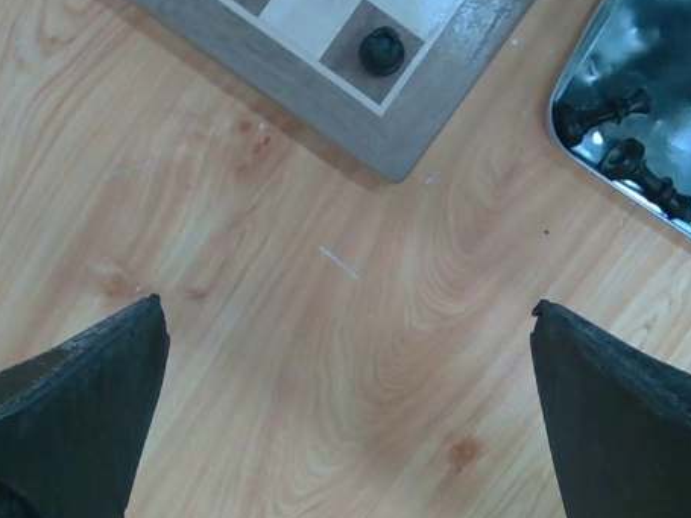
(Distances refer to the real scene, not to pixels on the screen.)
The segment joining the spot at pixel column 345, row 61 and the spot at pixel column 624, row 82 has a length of 5 inches.
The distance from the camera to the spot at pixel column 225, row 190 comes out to 11 inches.
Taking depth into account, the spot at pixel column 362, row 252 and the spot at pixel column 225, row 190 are 3 inches apart.
